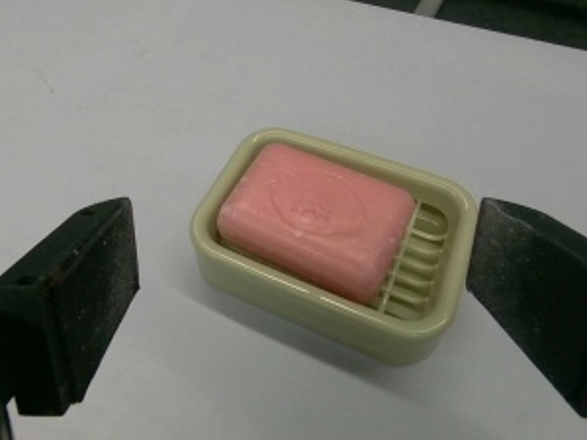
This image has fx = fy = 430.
What would you say the width of the pink soap bar is?
a. 4.5 inches b. 2.9 inches
b
I'd like to know the width of the soap dish.
a. 2.8 inches b. 4.7 inches
b
From where this photo was taken, how far away is the soap dish?
a. 1.1 inches b. 3.6 inches c. 2.0 inches d. 6.6 inches
d
How much distance separates the camera from the pink soap bar?
a. 11.2 inches b. 7.2 inches
b
